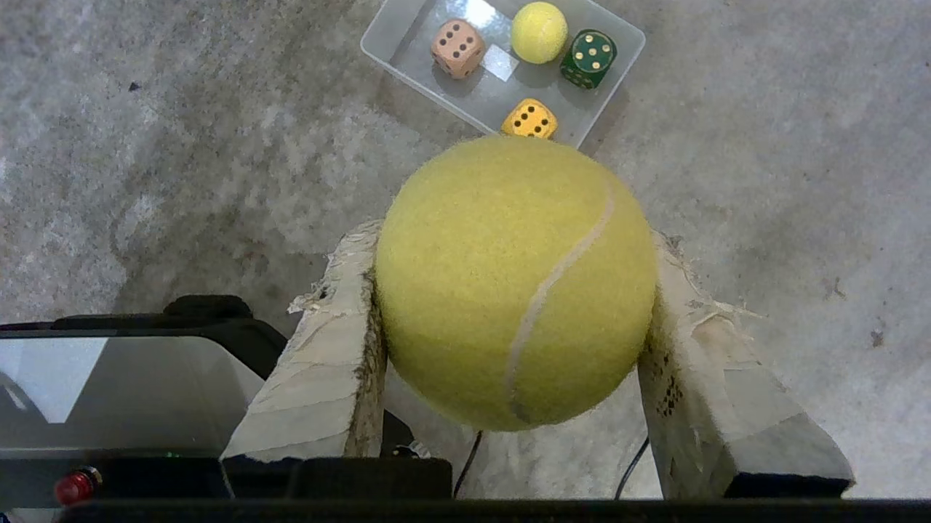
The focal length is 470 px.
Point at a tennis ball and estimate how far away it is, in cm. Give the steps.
Location: (538, 26)
Opposite edges: (511, 32), (567, 32)
Span in the image = 567 − 511 = 56 px
Actual span ≈ 6.4 cm
Depth = focal length × actual span ÷ span in the image = 470 × 6.4 ÷ 56 = 53.7 cm
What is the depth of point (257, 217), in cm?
60.8
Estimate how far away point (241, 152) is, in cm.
60.4
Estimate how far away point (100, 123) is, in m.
0.611
